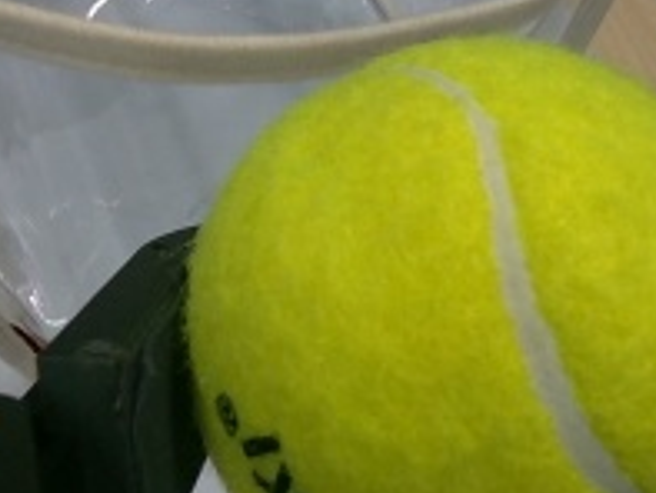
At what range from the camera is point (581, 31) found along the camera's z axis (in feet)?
0.803

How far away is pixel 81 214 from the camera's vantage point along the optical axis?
0.344m

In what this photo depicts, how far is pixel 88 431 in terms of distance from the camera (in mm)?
71

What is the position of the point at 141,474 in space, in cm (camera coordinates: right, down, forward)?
(-1.8, 2.2, 7.2)

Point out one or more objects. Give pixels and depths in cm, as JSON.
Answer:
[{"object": "ball", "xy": [481, 314], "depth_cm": 5.7}]

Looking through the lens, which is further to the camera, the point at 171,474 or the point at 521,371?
the point at 171,474

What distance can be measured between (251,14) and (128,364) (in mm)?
362

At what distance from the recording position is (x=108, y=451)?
0.071 metres

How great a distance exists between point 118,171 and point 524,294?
0.322 m

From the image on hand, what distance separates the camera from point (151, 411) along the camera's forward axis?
0.244ft

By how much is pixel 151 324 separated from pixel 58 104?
0.322 metres

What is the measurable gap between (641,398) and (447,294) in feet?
0.058

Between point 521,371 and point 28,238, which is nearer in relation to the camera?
point 521,371

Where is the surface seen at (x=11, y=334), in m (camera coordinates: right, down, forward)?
(-0.108, 0.030, 0.262)

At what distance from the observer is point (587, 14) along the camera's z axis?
23.5 centimetres

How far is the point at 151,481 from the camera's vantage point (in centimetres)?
7.4

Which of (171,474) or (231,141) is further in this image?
(231,141)

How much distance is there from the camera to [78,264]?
33.4cm
